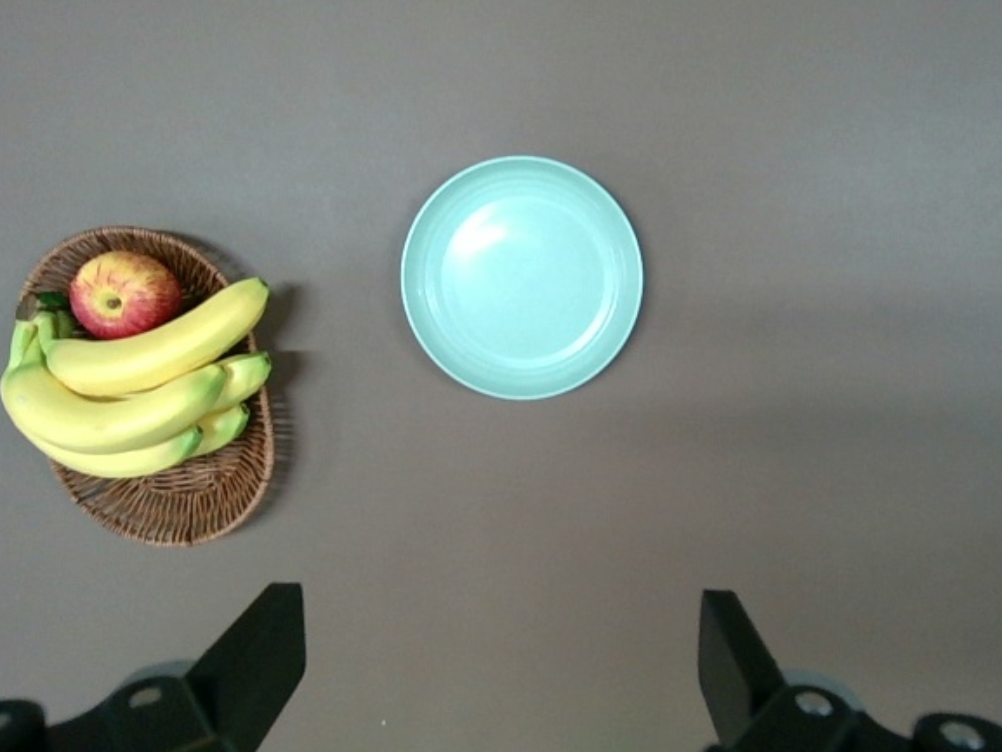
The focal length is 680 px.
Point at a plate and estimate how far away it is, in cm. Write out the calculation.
Pixel: (523, 270)
Edge pixels: (521, 157), (521, 398)
Apparent size = 398 - 157 = 241 px
Real size: about 19.8 cm
Distance from the camera = focal length * real size / apparent size = 680 * 19.8 / 241 = 55.9 cm
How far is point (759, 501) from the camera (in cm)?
61.0
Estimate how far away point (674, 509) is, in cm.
61.4
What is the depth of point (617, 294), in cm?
56.5
